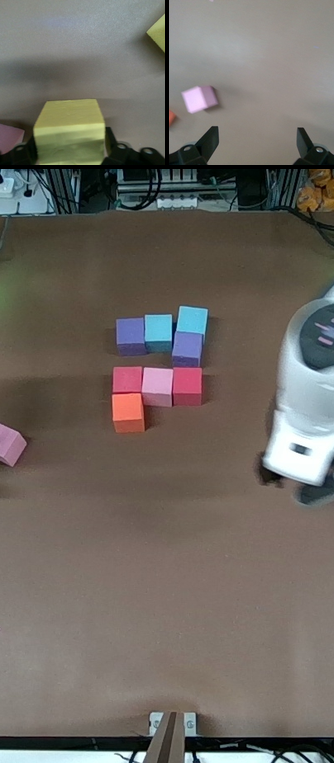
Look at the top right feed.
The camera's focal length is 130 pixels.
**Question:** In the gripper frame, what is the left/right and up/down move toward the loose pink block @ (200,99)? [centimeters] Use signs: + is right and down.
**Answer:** (-17.9, +0.0)

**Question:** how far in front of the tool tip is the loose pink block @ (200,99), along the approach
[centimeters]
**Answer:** 21.4

